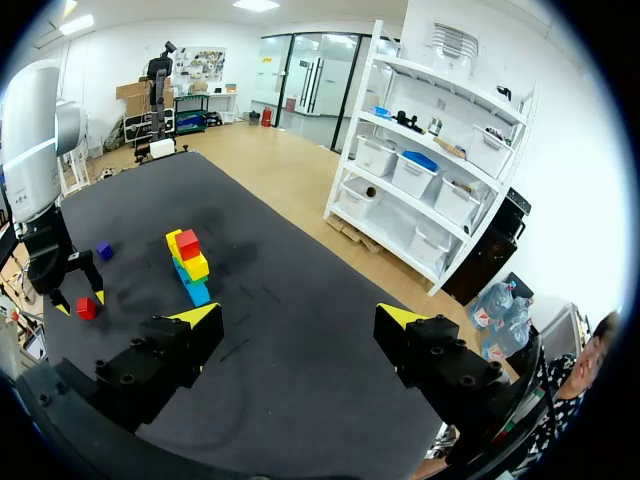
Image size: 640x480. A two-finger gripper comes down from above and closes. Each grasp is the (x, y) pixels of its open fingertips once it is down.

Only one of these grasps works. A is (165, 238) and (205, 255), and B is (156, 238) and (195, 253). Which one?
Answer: A

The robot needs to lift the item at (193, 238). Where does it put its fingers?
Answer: [[171, 257], [200, 241]]

